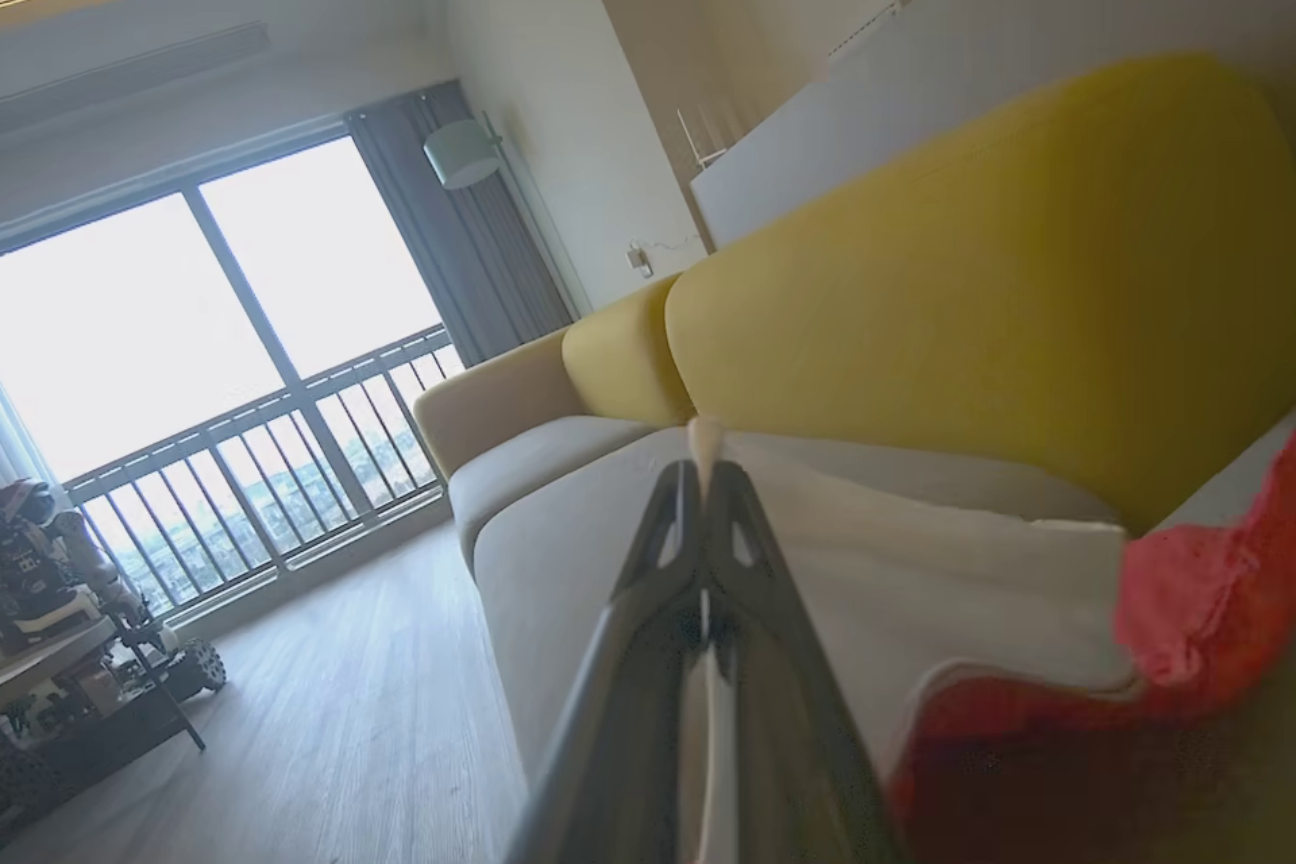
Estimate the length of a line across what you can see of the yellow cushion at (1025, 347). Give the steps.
Actual size ≈ 40.7 cm
Endpoints: (928, 144), (1095, 492)
Size in pixels = √((1095 − 928)² + (492 − 144)²) = 386 px
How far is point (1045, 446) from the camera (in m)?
0.679
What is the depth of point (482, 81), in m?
3.015
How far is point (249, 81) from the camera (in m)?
3.028
